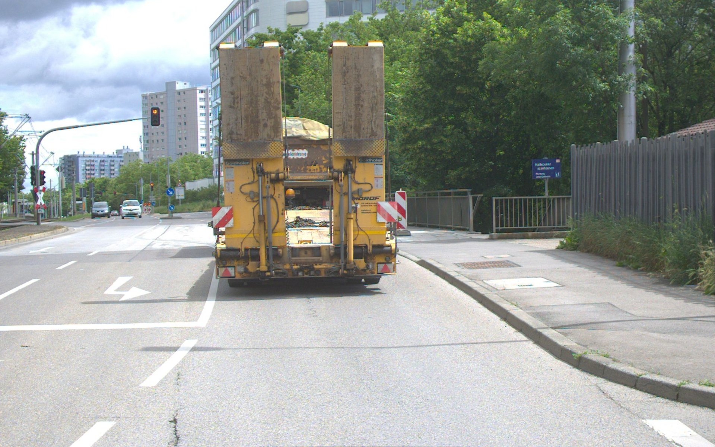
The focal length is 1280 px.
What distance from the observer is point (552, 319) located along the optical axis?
43.8 ft

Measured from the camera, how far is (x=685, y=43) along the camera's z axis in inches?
1336

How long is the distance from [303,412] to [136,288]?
11.6 metres

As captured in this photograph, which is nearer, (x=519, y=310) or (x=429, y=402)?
(x=429, y=402)

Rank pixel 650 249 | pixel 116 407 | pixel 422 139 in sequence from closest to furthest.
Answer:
pixel 116 407, pixel 650 249, pixel 422 139

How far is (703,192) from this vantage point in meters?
16.9

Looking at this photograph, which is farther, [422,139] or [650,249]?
[422,139]

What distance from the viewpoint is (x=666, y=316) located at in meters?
13.1

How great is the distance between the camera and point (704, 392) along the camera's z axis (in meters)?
9.05

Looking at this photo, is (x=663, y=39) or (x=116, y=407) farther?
(x=663, y=39)

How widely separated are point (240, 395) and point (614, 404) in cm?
277

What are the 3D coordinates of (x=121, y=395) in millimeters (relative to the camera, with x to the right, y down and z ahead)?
(-1757, 1317, 9588)

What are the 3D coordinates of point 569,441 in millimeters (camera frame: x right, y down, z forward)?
(1302, 1342, 7752)

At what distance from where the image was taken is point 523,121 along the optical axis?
39.6 metres

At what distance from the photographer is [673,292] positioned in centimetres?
1552

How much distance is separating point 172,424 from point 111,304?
9168 millimetres

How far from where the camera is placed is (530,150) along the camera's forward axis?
40.1 meters

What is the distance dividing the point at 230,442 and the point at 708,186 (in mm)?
10655

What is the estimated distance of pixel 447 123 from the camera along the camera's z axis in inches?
1650

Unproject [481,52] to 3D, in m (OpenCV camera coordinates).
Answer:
(3.98, -5.19, 40.09)

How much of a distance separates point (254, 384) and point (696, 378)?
3.37 meters

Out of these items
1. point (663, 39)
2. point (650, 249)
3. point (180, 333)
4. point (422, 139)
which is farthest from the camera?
point (422, 139)

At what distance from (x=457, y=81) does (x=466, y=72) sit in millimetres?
1134
